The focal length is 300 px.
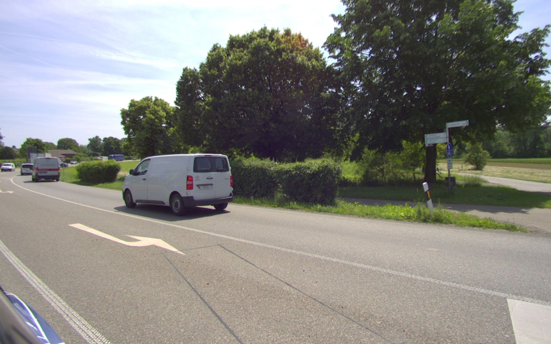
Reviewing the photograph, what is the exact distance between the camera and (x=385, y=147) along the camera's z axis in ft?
64.7

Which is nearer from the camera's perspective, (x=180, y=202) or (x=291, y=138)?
(x=180, y=202)

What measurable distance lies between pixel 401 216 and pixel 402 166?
1591 cm

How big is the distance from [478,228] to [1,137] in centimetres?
10118

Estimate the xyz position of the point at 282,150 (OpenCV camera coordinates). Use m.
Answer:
(0.51, -1.58, 23.25)

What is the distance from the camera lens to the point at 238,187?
9279mm

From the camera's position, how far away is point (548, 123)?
16.9 m

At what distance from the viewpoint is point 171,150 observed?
32.9 meters

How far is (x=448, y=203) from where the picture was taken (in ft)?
38.6

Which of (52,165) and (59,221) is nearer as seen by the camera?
(59,221)

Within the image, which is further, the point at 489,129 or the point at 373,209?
the point at 489,129

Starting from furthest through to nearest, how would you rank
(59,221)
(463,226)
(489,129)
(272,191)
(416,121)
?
1. (489,129)
2. (416,121)
3. (272,191)
4. (59,221)
5. (463,226)

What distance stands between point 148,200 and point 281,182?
4930 mm

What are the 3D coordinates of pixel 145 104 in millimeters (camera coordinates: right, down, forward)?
(-13755, -6884, 32024)

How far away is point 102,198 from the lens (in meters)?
15.6

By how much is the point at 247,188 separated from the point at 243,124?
23.0 feet

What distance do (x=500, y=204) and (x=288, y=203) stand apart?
7.54 m

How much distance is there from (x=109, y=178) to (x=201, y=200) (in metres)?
21.4

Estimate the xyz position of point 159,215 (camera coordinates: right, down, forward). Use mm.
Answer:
(-3764, 1362, 9879)

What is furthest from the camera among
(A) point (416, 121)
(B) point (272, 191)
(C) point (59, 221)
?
(A) point (416, 121)

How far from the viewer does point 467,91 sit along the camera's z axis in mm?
13114

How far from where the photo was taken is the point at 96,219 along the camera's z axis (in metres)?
9.23

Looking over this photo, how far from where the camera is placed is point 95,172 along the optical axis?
25964 mm
